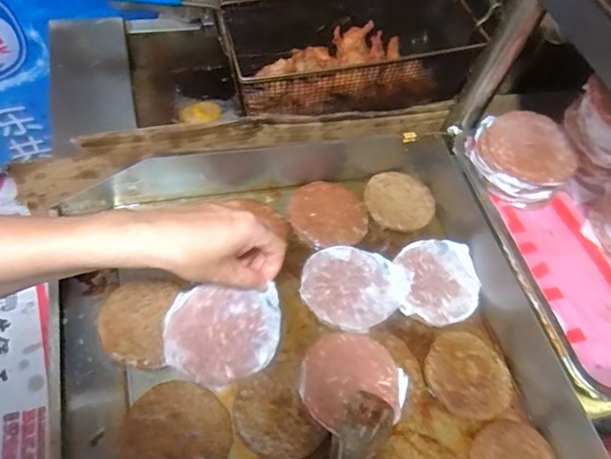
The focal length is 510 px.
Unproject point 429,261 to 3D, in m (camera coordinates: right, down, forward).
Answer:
(0.148, 0.039, 0.606)

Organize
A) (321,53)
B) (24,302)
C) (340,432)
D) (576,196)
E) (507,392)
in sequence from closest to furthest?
(340,432), (507,392), (576,196), (321,53), (24,302)

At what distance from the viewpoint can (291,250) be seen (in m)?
0.601

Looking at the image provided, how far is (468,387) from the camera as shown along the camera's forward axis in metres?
0.525

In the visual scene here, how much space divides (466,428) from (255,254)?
0.282m

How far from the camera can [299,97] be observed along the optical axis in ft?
2.175

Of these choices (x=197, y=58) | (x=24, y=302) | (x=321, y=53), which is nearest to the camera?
(x=321, y=53)

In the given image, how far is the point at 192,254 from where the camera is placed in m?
0.394

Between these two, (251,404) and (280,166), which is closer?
(251,404)

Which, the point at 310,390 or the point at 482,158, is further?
the point at 482,158

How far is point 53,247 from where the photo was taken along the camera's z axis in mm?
363

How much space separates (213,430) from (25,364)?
1024mm

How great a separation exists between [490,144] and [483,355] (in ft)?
0.765

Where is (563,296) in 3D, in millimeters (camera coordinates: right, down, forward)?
(268, 70, 527)

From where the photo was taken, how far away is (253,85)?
61.1cm

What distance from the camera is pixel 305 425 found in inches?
18.98

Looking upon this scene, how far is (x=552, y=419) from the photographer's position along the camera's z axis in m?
0.507

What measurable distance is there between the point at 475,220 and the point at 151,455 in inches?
17.53

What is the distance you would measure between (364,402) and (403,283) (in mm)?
148

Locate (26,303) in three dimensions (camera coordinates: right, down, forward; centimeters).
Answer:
(-74.5, 19.7, 134.9)

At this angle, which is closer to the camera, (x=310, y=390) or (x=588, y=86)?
(x=310, y=390)

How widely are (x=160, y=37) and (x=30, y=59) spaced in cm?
46.8

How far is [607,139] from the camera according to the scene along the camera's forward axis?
1.716 feet
